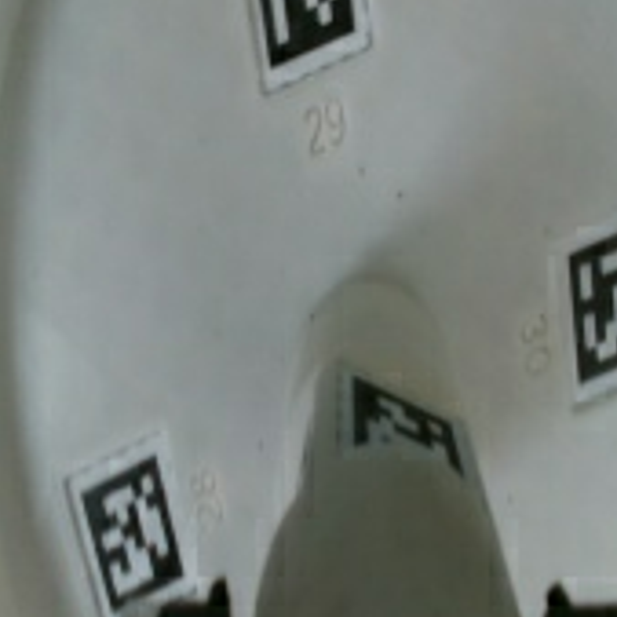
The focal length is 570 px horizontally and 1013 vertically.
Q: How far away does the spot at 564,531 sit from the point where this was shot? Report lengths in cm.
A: 14.7 cm
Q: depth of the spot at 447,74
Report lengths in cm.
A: 13.1 cm
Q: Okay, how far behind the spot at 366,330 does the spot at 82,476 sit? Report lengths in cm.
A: 3.7 cm
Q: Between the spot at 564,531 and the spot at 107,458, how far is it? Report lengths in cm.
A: 11.7 cm
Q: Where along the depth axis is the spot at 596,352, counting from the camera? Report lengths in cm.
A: 13.9 cm
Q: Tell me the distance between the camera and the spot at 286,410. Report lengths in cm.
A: 14.4 cm
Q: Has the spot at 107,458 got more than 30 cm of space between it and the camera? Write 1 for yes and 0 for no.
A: 0
